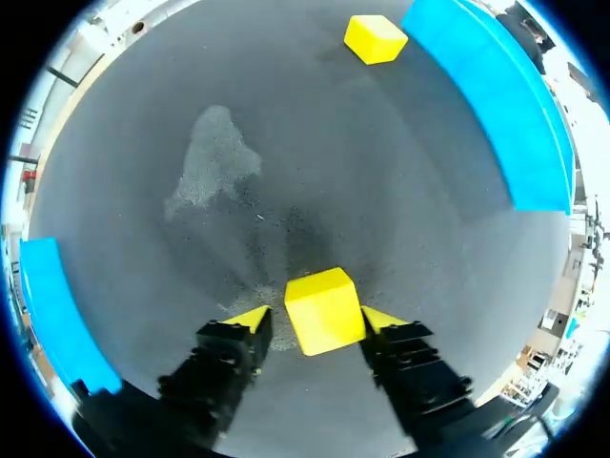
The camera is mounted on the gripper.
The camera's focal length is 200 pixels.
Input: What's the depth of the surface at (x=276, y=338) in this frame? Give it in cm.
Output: 11.0
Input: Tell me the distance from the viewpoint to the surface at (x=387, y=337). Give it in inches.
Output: 2.8
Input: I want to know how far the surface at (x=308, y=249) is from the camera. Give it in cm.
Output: 10.8
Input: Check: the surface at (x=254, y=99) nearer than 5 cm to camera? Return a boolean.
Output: False
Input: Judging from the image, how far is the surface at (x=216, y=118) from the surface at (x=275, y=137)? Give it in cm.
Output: 4.2
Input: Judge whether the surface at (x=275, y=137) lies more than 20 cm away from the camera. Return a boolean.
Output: False
